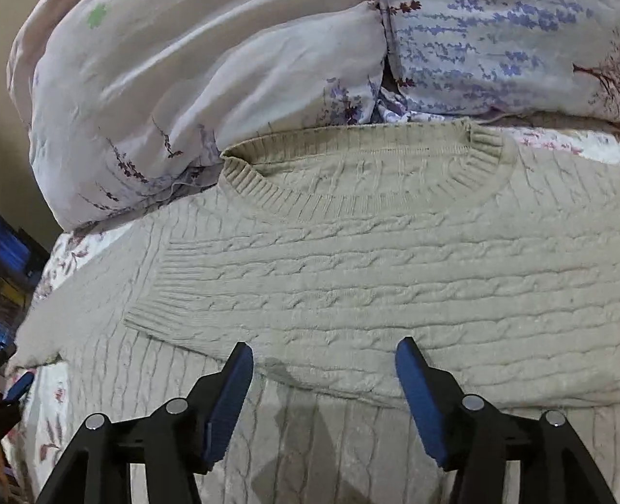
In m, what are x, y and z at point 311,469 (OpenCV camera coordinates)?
(0.000, 0.095, 0.106)

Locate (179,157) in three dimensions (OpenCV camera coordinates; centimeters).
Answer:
(-11.4, -8.3, 23.5)

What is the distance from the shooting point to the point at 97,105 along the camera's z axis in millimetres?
183

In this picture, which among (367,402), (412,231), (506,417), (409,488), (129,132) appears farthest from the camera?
(129,132)

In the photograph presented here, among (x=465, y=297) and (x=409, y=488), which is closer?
(x=409, y=488)

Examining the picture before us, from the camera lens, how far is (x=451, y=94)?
0.601 ft

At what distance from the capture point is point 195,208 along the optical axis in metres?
0.24

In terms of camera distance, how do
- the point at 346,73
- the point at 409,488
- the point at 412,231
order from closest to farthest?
the point at 409,488 → the point at 412,231 → the point at 346,73

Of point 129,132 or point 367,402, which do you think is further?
point 129,132

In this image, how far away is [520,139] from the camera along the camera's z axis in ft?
0.56

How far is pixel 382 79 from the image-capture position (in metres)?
0.21

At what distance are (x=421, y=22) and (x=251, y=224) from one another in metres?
0.19

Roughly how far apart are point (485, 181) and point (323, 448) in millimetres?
171

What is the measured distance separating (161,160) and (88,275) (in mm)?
178

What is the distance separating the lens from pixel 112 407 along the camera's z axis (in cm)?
15.3

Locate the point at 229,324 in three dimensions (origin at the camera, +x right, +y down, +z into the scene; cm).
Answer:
(-4.7, 4.1, 16.4)

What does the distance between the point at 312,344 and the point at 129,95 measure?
22.8 centimetres

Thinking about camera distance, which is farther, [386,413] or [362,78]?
[362,78]

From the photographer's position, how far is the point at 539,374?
0.09 meters

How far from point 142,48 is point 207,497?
29.3 centimetres

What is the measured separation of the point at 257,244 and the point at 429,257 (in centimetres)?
10.7

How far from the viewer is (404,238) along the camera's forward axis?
15.7cm

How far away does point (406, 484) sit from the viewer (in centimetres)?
8.9
